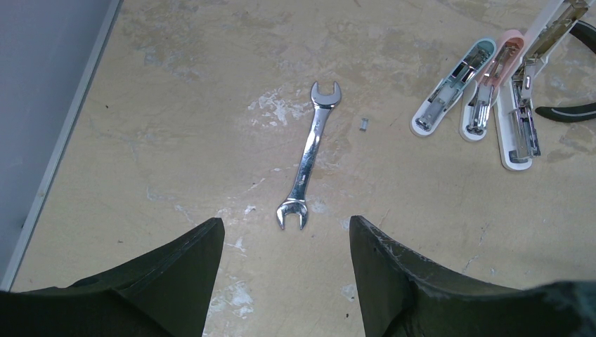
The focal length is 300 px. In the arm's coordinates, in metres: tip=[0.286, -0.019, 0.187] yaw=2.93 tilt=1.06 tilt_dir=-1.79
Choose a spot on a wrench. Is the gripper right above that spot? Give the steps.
Wrench: pixel (292, 206)
Where the gripper would land: (293, 232)
Gap right in the image ≈ -0.002 m
Gap up in the image ≈ 0.027 m
Image right, in the arm's axes = (cos(yaw), sin(yaw)) = (cos(2.93), sin(2.93)) = (-0.978, 0.210)
Image up, in the arm's axes = (-sin(yaw), cos(yaw)) = (-0.210, -0.978)
Move = gap right × image right + gap up × image up = -0.002 × (-0.978, 0.210) + 0.027 × (-0.210, -0.978) = (-0.004, -0.027) m
New position = tip + move = (0.286, -0.019) + (-0.004, -0.027) = (0.282, -0.046) m
Length of the move = √((-0.004)² + (-0.027)²) = 0.027 m
Lined up (within 0.02 m)? 0.027 ≥ 0.02, so no
